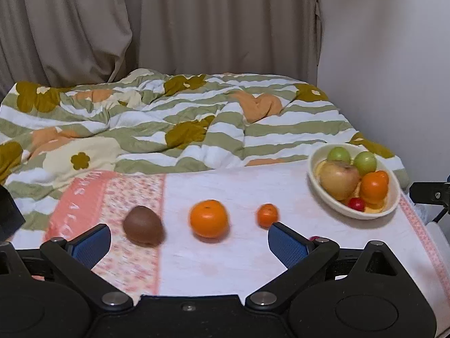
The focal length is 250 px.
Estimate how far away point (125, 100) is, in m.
1.101
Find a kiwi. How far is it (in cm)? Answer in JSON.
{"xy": [144, 225], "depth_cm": 34.0}
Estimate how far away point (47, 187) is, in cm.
72.7
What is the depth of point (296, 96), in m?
1.072
